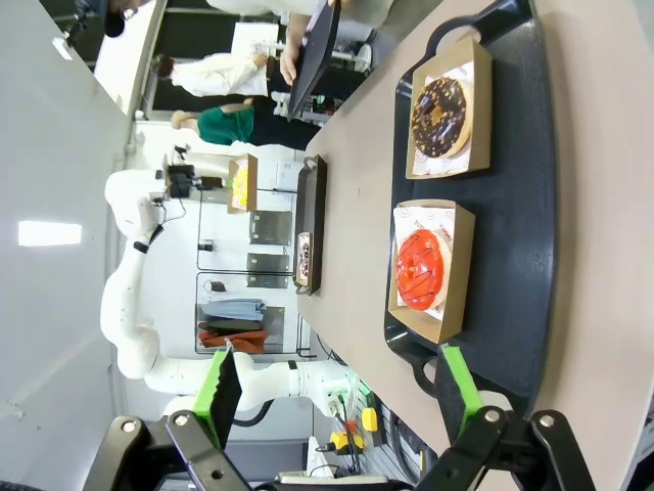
Query: please estimate depth for point column 290, row 223
A rough figure will do.
Result: Close to 4.53 meters.
Query: Please determine whether point column 613, row 429 is closer to the camera than point column 509, row 250.
Result: Yes
Query: Which is closer: point column 568, row 452, point column 288, row 202?
Result: Pretty sure it's point column 568, row 452.
Query: Roughly how much farther back than point column 552, row 87 is point column 100, row 402? A rough figure will do.
Result: 3.08 meters behind.
